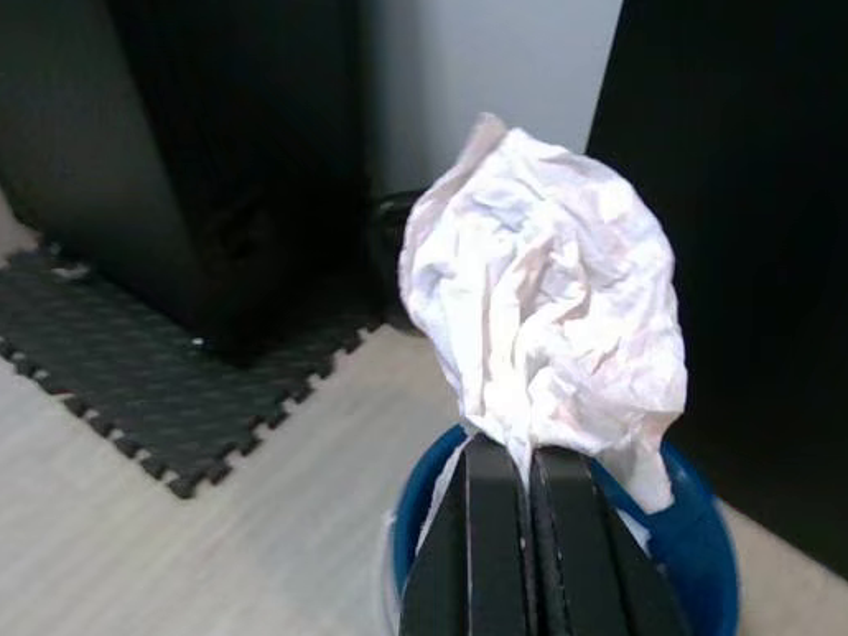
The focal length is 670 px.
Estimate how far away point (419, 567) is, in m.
0.07
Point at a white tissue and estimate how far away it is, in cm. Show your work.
Location: (537, 264)
Opposite edges: (399, 268), (682, 344)
Size in the image = √((682 − 399)² + (344 − 268)²) = 293 px
Actual size ≈ 5.5 cm
Distance from the camera = focal length × actual size ÷ size in the image = 670 × 5.5 ÷ 293 = 12.6 cm
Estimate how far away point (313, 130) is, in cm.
87.5
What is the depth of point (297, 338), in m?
1.01
